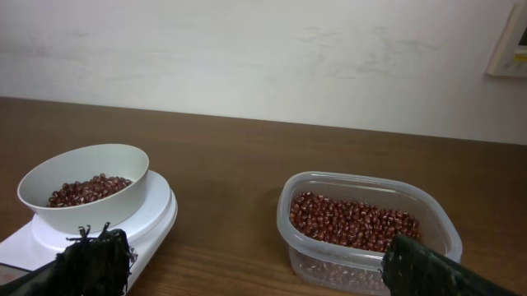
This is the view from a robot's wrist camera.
Operator: Compute the distance along the gripper's forward axis from the finger tips to the bowl @ <116, 159>.
Robot: approximately 22.8 cm
Operator: Compute the x-y correction (end-effector frame, no approach) needed to point the gripper at the scale @ <30, 247>.
Robot: left by 23.7 cm and down by 13.5 cm
Operator: how far ahead of the gripper tips is the scale @ <30, 247> along its axis
Robot: approximately 13.0 cm
Operator: Left of the end effector or right of it, where's the bowl @ <116, 159>?
Robot: left
